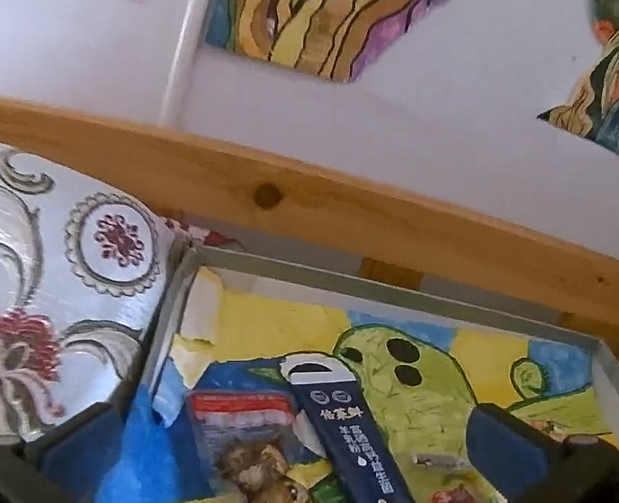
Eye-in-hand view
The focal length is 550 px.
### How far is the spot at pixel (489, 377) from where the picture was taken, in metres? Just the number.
0.379

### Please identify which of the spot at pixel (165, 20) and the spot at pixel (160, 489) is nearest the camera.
spot at pixel (160, 489)

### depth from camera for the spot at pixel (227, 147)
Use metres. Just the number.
0.374

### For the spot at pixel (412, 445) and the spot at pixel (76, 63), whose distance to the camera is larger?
spot at pixel (76, 63)

